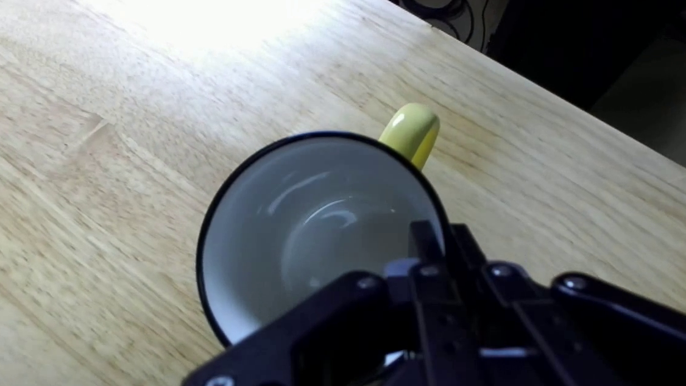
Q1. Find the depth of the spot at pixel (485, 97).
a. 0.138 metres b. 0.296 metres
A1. b. 0.296 metres

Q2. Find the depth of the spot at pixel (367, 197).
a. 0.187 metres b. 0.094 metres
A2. a. 0.187 metres

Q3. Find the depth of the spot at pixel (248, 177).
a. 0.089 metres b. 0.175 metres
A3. b. 0.175 metres

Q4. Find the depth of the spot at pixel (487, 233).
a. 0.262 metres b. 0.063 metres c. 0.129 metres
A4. a. 0.262 metres

